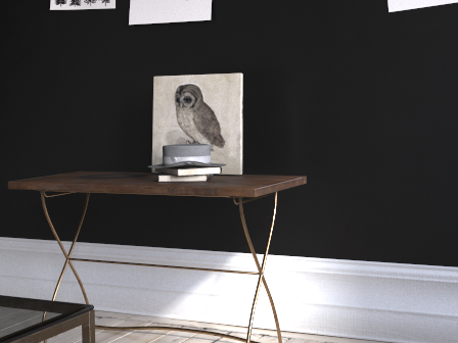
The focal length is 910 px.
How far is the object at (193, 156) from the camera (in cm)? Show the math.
Edges: (161, 165), (224, 164)
Physical span ≈ 26.0 cm
Span in pixels = √((224 − 161)² + (165 − 164)²) = 63 px
Depth = focal length × physical span ÷ span in pixels = 910 × 26.0 ÷ 63 = 375.6 cm
